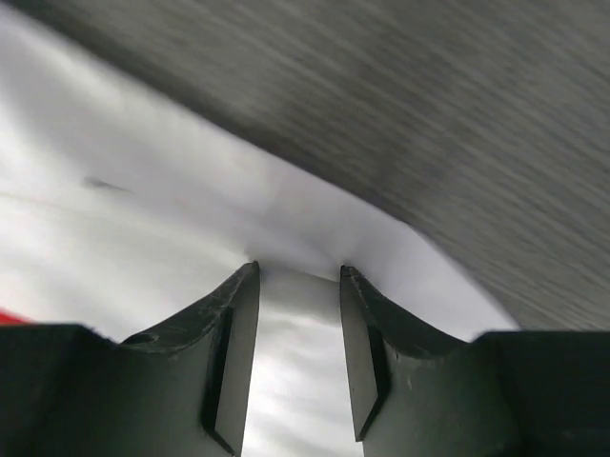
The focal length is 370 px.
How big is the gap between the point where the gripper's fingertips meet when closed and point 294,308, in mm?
20

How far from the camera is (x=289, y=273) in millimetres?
155

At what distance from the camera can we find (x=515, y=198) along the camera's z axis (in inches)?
5.53

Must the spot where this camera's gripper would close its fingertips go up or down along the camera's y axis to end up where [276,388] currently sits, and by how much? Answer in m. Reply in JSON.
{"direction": "down", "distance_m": 0.059}

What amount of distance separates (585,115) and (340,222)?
0.093 metres

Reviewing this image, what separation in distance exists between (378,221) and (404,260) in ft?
0.068

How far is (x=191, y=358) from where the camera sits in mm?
60

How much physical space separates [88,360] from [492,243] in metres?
0.146

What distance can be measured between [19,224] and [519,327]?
0.214m

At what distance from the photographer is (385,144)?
0.133 meters

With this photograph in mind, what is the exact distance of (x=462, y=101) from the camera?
0.416 feet

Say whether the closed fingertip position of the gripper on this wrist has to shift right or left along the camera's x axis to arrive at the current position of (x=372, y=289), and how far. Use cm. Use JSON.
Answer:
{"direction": "right", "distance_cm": 2.3}

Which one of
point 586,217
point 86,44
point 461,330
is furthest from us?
point 461,330

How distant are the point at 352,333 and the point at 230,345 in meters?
0.038

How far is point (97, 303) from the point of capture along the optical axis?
161mm

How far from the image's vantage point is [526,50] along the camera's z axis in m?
0.120

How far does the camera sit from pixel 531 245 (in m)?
0.148

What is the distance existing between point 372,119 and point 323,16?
0.119ft

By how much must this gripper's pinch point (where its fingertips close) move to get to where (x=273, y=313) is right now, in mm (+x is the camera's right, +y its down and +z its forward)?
(-12, 19, 12)

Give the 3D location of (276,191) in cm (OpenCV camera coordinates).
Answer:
(-1.1, -1.4, 14.1)

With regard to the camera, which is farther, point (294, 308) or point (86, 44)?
point (294, 308)

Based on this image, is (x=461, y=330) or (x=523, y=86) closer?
(x=523, y=86)

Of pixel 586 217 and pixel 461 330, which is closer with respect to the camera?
pixel 586 217

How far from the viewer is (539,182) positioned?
138 mm

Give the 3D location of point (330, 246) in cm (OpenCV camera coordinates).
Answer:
(1.0, 0.7, 15.0)

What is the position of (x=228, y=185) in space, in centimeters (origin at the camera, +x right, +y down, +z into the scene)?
(-2.9, -1.6, 14.0)

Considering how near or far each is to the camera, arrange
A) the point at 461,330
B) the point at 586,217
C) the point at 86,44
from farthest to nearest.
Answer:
the point at 461,330 → the point at 586,217 → the point at 86,44
